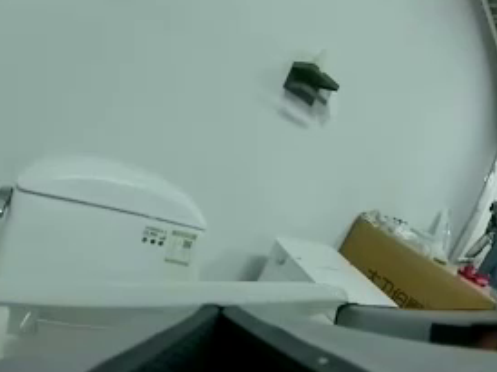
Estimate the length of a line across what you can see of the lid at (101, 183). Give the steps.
Real span ≈ 31.9 cm
Opposite edges: (27, 167), (194, 203)
Span in the image = √((194 − 27)² + (203 − 167)²) = 171 px
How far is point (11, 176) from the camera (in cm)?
62.2
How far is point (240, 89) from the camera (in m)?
0.85
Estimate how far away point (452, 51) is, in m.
1.48
